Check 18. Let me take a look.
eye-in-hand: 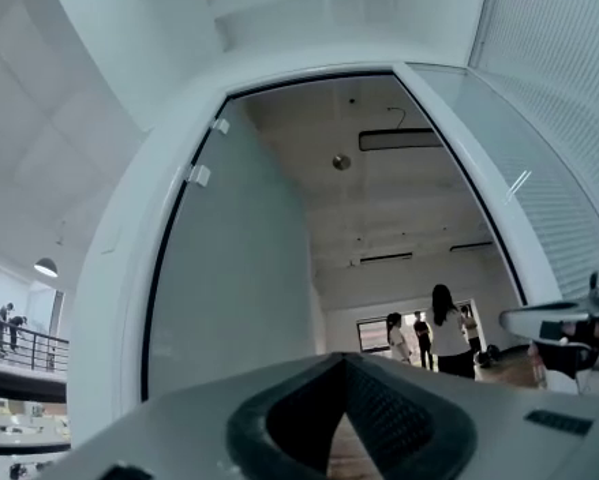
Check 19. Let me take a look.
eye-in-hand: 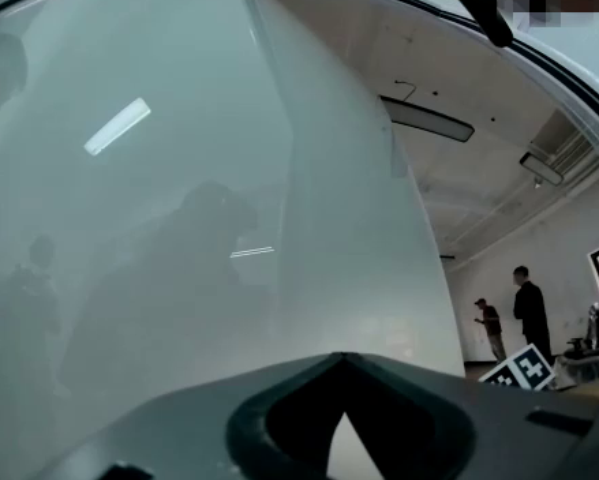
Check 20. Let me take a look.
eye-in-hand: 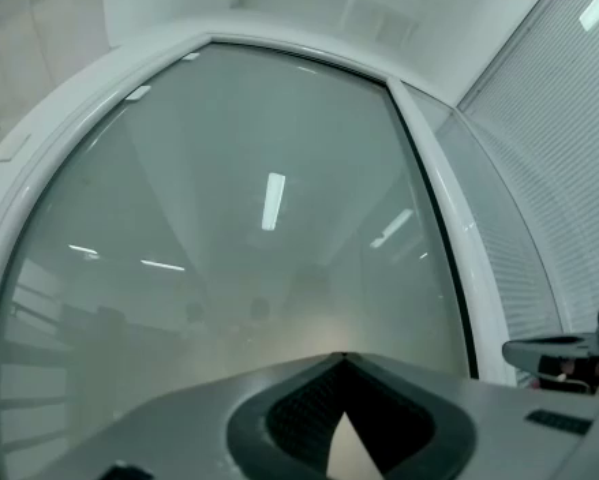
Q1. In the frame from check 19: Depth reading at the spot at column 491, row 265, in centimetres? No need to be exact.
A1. 389

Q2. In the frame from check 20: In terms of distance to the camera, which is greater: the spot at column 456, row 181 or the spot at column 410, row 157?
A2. spot at column 410, row 157

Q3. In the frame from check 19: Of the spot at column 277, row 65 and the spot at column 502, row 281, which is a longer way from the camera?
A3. spot at column 502, row 281

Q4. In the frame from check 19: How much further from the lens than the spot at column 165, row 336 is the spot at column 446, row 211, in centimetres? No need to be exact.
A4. 295

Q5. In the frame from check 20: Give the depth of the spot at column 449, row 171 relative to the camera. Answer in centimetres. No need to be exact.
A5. 46

